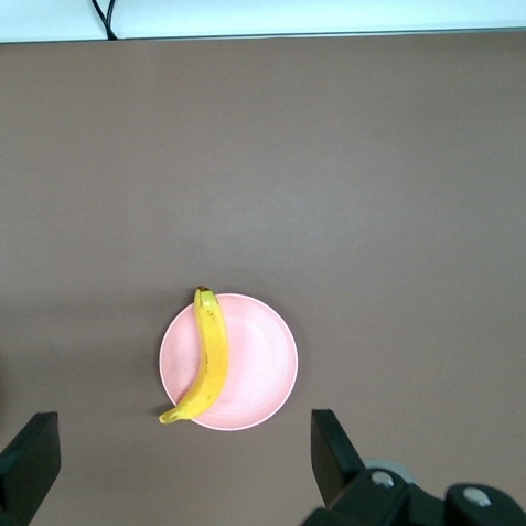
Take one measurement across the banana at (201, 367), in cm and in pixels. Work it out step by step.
True span ≈ 16.4 cm
Opposite edges: (186, 419), (219, 306)
Span in pixels = sqrt((219 - 186)^2 + (419 - 306)^2) = 118 px
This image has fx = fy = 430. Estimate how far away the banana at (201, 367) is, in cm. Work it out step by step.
Distance = focal length * true span / span in pixels = 430 * 16.4 / 118 = 59.8 cm
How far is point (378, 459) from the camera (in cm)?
63.0
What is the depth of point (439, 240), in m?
0.622
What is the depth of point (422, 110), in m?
0.618
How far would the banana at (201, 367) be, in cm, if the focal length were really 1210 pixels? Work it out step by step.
Distance = focal length * true span / span in pixels = 1210 * 16.4 / 118 = 168.2 cm
